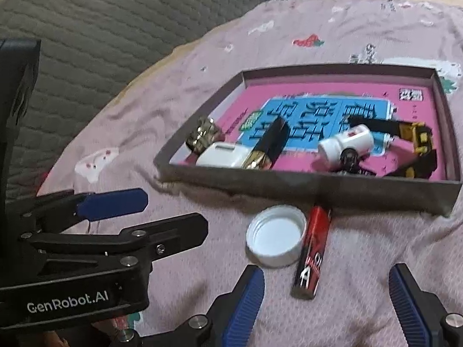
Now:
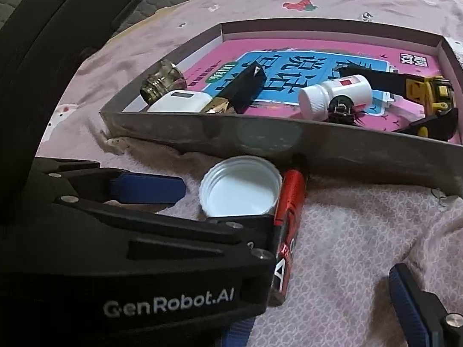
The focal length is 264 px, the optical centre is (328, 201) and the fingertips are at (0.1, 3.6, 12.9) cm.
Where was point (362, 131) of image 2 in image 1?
[363, 179]
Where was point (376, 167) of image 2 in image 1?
[378, 200]
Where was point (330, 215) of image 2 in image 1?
[347, 236]
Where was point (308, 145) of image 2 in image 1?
[327, 189]
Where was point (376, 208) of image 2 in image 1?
[379, 229]
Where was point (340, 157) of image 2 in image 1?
[351, 195]
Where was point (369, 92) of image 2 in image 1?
[370, 140]
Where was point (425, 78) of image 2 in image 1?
[413, 124]
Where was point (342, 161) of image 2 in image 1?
[353, 197]
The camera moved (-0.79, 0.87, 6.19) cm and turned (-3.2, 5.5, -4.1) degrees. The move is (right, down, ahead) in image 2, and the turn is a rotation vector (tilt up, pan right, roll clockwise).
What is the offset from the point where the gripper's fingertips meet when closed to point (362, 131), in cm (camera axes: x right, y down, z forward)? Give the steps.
Same point in image 1: (363, 179)
Lens distortion: small
Corrected for the turn = (363, 179) rotated by (3.2, -5.5, 4.1) degrees = (340, 166)
Shift in y = 166 - 131 = 35 px
Pixels from centre = 166 - 201 = -35 px
Depth = (focal length · move down - pixels from centre · move ahead) / shift = (264 · 0.87 - (-35) · 6.19) / 35 = (229.68 - (-216.65)) / 35 = 446.33 / 35 = 12.8 cm
Right of the camera = (x - centre x) · depth / focal length = (362 - 328) · 12.8 / 264 = 1.6 cm
Down from the camera = (y - centre y) · depth / focal length = (131 - 201) · 12.8 / 264 = -3.4 cm
From the fingertips = (right, down, depth) - fingertips = (1.6, -3.4, 12.8) - (0.1, 3.6, 12.9) = (1.5, -7.0, -0.1) cm
Between the fingers? no
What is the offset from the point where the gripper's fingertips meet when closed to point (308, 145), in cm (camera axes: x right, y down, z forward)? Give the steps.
Same point in image 1: (327, 189)
Lens distortion: small
Corrected for the turn = (327, 189) rotated by (3.2, -5.5, 4.1) degrees = (303, 173)
Shift in y = 173 - 145 = 28 px
Pixels from centre = 173 - 201 = -28 px
Depth = (focal length · move down - pixels from centre · move ahead) / shift = (264 · 0.87 - (-28) · 6.19) / 28 = (229.68 - (-173.32)) / 28 = 403 / 28 = 14.4 cm
Right of the camera = (x - centre x) · depth / focal length = (308 - 328) · 14.4 / 264 = -1.1 cm
Down from the camera = (y - centre y) · depth / focal length = (145 - 201) · 14.4 / 264 = -3.1 cm
From the fingertips = (right, down, depth) - fingertips = (-1.1, -3.1, 14.4) - (0.1, 3.6, 12.9) = (-1.2, -6.7, 1.5) cm
Between the fingers? no
